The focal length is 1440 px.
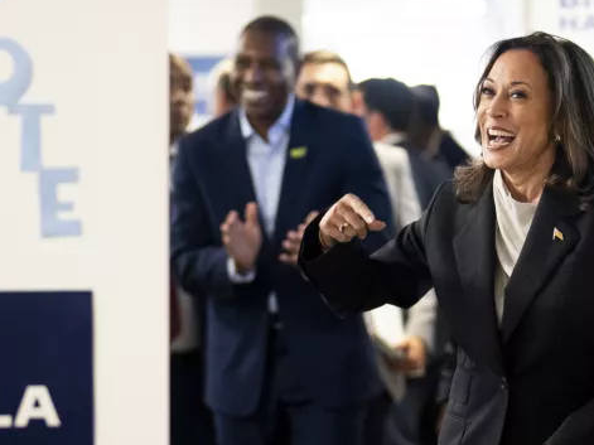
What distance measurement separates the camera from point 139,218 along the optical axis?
2.74 metres

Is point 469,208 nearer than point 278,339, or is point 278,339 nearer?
point 469,208

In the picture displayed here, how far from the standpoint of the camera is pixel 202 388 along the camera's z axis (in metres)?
4.78

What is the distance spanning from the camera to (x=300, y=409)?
161 inches

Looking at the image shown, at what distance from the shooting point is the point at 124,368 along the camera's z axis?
9.05ft

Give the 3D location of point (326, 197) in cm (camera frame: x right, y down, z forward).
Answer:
(8, -7, 419)

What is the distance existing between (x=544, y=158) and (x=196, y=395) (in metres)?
2.04

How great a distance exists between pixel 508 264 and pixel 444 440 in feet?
1.32

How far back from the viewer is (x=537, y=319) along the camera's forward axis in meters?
2.95

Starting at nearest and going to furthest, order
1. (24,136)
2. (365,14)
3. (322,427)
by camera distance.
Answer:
(24,136), (322,427), (365,14)

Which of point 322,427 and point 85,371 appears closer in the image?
point 85,371

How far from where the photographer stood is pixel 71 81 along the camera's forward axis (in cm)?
270

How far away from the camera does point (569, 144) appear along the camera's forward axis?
3008 millimetres

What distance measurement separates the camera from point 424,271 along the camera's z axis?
3.25 metres

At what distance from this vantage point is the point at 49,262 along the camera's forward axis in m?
2.73

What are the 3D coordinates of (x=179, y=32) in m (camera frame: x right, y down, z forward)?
(-1.13, -1.83, 13.81)

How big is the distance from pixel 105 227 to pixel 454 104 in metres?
20.4

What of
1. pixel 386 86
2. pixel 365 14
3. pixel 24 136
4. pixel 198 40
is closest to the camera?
pixel 24 136

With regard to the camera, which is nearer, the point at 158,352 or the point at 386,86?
the point at 158,352

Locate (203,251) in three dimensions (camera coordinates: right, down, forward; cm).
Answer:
(-28, 9, 426)

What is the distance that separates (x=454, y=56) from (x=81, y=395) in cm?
2079

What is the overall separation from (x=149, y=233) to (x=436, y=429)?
3024mm

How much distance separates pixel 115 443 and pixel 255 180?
163 centimetres
